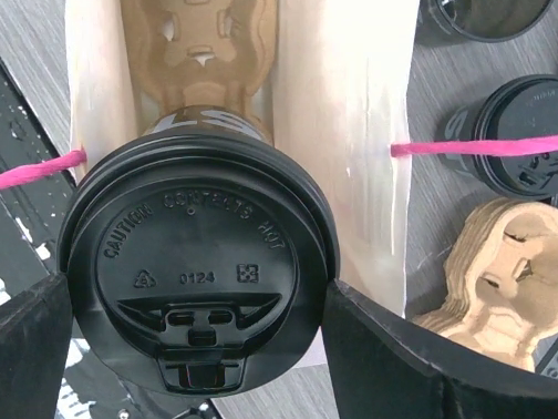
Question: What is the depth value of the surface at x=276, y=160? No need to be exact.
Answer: 5 in

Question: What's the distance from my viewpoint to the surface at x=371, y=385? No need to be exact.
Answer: 4 in

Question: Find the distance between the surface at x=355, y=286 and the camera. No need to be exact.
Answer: 8 in

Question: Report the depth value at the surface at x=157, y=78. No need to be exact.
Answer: 9 in

